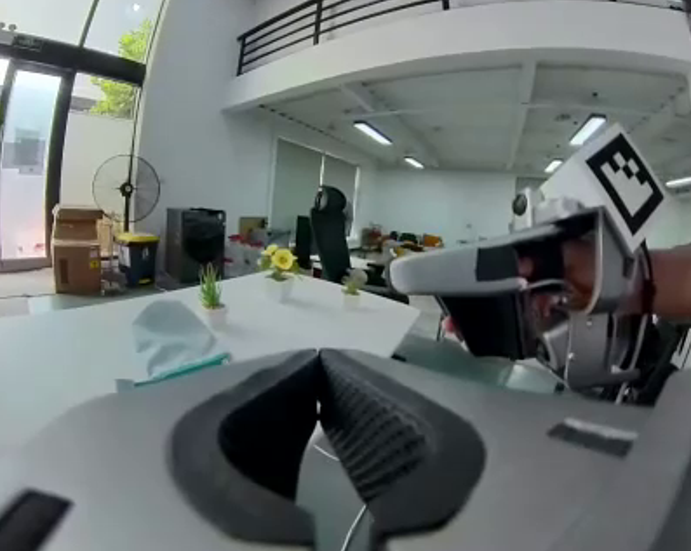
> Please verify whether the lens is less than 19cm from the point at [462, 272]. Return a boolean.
true
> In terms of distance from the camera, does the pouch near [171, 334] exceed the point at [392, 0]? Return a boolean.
false
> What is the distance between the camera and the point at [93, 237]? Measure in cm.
roughly 203.7cm
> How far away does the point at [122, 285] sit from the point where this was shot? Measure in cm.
roughly 215.4cm
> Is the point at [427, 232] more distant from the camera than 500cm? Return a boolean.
true
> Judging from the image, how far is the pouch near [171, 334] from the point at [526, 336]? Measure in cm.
roughly 50.8cm
